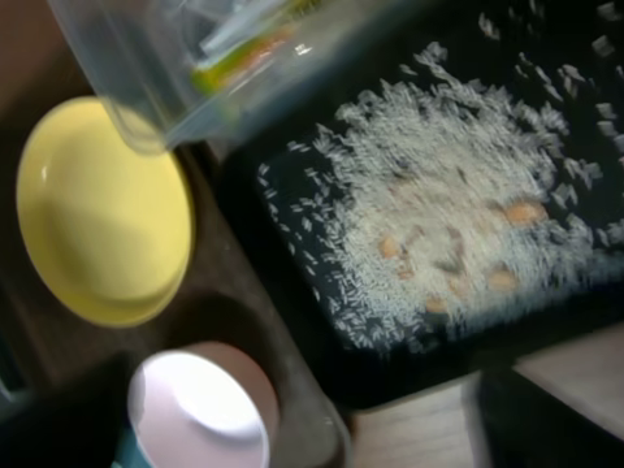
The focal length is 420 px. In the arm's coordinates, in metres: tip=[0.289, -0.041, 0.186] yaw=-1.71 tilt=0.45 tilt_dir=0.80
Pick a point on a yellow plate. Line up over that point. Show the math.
Yellow plate: pixel (103, 202)
Where the gripper would land: (406, 240)
Error right in the image ≈ -0.254 m
Error up in the image ≈ 0.013 m
Image right, in the arm's axes = (cos(yaw), sin(yaw)) = (cos(-1.71), sin(-1.71)) = (-0.139, -0.990)
Image up, in the arm's axes = (-sin(yaw), cos(yaw)) = (0.990, -0.139)
Move = error right × image right + error up × image up = -0.254 × (-0.139, -0.990) + 0.013 × (0.990, -0.139) = (0.048, 0.250) m
Goal = tip + move = (0.289, -0.041) + (0.048, 0.250) = (0.337, 0.209) m
Distance to move = √(0.048² + 0.250²) = 0.255 m
Lined up already (within 0.02 m)? 0.255 ≥ 0.02, so no
